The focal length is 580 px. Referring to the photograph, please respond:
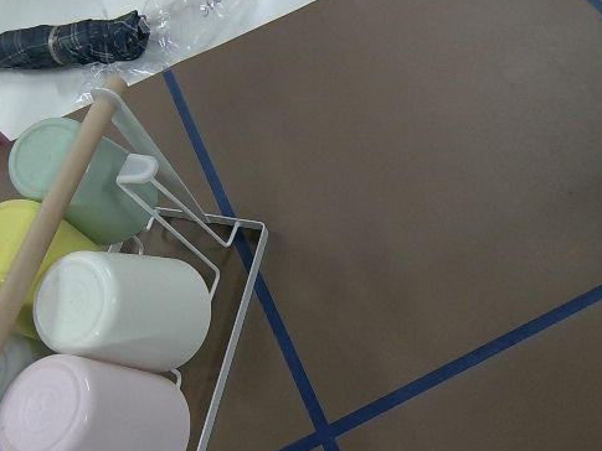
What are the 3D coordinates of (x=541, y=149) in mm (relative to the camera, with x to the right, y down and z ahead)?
(204, -65, 482)

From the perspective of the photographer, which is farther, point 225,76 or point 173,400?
point 225,76

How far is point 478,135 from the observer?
1.639 ft

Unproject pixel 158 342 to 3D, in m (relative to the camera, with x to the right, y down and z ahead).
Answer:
(-0.082, 0.068, 0.337)

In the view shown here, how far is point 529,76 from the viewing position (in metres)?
0.517

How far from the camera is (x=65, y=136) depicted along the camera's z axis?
361 millimetres

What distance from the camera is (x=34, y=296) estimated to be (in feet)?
1.068

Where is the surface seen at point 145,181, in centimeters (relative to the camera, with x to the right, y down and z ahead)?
(-9.0, -2.6, 34.3)

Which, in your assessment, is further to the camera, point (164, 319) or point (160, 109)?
point (160, 109)

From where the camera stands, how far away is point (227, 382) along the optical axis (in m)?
0.445

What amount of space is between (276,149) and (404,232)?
0.146 m

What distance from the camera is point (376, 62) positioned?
55.9 cm

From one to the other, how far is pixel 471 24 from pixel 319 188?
227 millimetres

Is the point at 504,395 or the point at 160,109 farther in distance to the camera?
the point at 160,109

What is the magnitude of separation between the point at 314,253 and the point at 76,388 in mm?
233

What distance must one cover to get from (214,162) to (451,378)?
0.935 ft

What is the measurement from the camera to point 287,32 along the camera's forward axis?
0.599 m

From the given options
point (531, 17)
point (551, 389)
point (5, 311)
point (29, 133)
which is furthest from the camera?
point (531, 17)

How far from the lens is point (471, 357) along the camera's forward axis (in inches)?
16.44

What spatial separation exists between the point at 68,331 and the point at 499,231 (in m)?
0.321

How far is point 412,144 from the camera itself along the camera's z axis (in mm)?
509

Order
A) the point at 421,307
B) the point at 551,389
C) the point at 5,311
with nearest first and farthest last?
the point at 5,311 < the point at 551,389 < the point at 421,307
